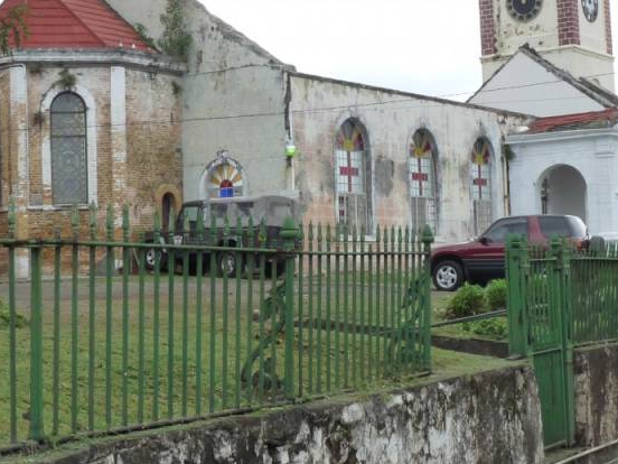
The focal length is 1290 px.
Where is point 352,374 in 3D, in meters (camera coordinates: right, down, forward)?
(0.30, 0.99, 9.12)

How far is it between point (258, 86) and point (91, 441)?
25.7 metres

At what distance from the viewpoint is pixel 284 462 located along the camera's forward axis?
7711 millimetres

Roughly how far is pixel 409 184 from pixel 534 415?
80.9ft

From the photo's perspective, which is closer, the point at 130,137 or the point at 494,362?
the point at 494,362

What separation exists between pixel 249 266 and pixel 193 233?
0.44 metres

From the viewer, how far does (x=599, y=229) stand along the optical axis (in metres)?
40.7

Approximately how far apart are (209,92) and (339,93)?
341 cm

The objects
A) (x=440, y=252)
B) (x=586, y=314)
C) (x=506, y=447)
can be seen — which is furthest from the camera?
(x=440, y=252)

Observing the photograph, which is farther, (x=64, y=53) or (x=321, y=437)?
(x=64, y=53)

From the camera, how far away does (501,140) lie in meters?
41.2

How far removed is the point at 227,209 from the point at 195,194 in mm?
3437

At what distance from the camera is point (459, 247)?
2658cm

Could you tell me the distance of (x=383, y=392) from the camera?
9.03m

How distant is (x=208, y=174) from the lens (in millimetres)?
32466

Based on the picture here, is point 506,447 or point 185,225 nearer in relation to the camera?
point 185,225

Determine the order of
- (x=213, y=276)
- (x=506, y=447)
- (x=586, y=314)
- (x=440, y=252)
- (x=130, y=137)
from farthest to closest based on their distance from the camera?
1. (x=130, y=137)
2. (x=440, y=252)
3. (x=586, y=314)
4. (x=506, y=447)
5. (x=213, y=276)

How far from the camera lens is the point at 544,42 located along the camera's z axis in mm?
63618

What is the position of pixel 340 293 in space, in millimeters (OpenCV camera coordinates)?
(223, 420, 9007)

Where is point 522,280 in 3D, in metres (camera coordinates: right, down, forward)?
(2.00, 0.45, 12.09)

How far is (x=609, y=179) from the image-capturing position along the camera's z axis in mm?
40530

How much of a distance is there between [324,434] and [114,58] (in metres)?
24.0

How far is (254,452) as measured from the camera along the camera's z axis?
7.41m
